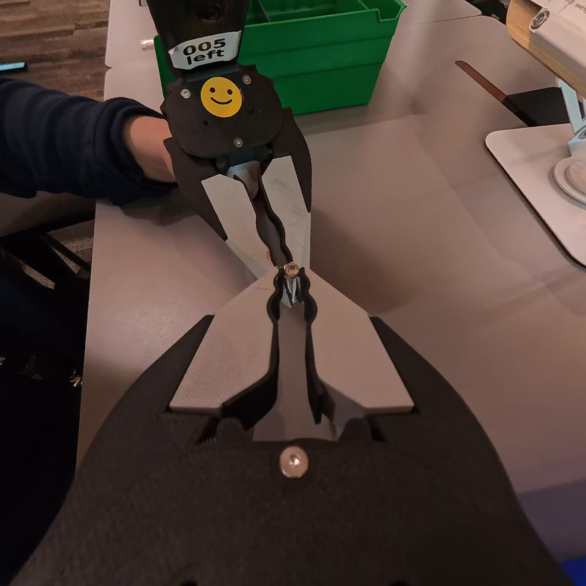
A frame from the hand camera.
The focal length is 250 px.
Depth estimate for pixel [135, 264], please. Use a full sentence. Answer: The depth of pixel [135, 264] is 25.2 centimetres.
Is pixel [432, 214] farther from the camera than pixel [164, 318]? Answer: Yes
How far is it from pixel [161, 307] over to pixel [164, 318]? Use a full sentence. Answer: The segment joining pixel [161, 307] and pixel [164, 318] has a length of 1.2 centimetres.
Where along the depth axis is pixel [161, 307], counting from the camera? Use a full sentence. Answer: From the look of it, pixel [161, 307] is 23.1 centimetres from the camera.
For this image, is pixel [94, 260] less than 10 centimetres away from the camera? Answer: No
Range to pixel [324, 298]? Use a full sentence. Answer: In camera coordinates, pixel [324, 298] has a depth of 10.6 centimetres.
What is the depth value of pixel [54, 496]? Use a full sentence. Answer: Pixel [54, 496] lies at roughly 24.8 centimetres from the camera.
